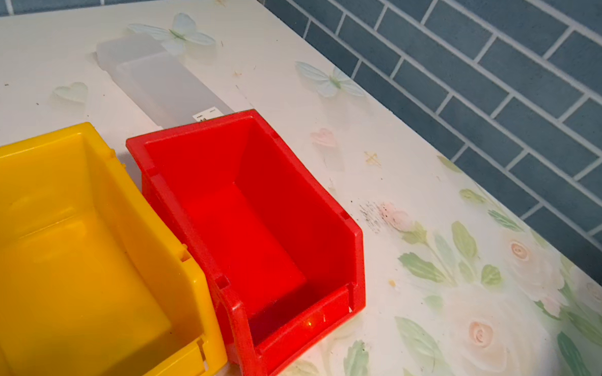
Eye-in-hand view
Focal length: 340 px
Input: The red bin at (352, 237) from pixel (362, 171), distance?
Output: My estimate is 0.192 m.
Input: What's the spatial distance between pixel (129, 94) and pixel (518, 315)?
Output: ~0.467 m
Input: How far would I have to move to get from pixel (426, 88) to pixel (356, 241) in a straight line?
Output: About 0.380 m.
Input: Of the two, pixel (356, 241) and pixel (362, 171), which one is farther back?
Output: I'd go with pixel (362, 171).
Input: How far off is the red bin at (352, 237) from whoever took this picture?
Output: That's 0.255 m.
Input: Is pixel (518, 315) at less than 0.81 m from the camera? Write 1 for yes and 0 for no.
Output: 1
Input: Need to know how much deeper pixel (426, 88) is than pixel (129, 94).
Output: Close to 0.196 m.
